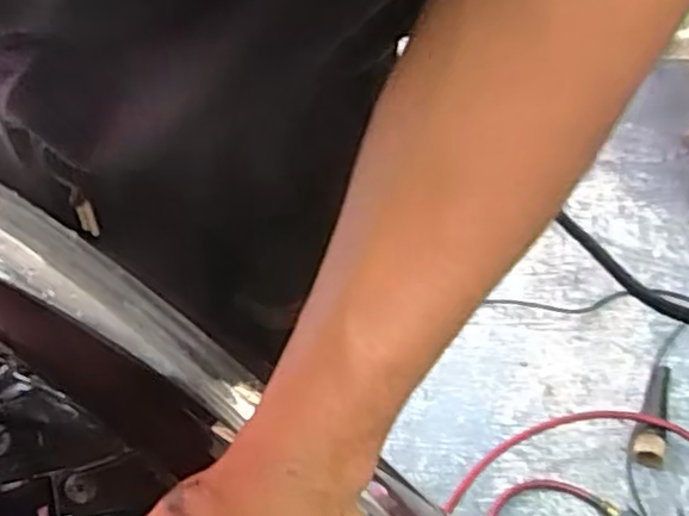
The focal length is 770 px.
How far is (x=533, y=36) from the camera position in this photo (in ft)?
0.819

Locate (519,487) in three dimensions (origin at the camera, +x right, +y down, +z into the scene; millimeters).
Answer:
(269, 356, 1165)

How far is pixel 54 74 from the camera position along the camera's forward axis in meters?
0.381

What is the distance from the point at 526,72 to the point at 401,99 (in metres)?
0.045

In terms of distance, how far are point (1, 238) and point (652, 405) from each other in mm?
1097

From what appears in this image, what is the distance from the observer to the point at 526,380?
4.222ft

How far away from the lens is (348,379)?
285mm

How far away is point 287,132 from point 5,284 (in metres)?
0.164

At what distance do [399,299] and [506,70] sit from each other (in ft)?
0.273

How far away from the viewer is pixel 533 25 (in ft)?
0.815

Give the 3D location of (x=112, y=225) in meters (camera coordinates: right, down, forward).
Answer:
(-0.156, -0.020, 0.523)

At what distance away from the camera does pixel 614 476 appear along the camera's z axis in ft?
3.906

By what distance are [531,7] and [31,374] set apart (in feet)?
0.841

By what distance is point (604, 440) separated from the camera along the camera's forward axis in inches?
48.08

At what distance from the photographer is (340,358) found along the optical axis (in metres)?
0.285

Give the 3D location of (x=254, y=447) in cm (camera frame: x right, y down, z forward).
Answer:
(-3.5, 7.4, 29.4)

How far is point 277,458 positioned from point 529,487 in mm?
969

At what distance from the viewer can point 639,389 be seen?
1.253 meters
